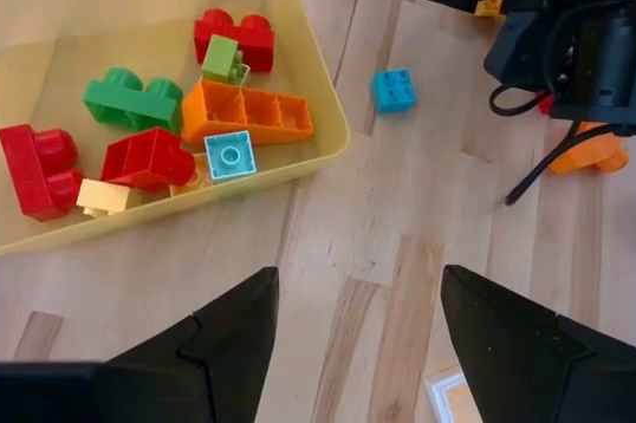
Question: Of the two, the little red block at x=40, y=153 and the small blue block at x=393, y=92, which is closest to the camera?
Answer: the little red block

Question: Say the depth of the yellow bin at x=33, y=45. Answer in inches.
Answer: approx. 12.2 inches

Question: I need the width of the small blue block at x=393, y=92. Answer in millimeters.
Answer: approx. 37 millimeters

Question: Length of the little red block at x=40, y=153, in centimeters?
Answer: approx. 6.5 centimeters

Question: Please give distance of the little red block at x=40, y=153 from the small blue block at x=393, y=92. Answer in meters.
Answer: approx. 0.282 meters

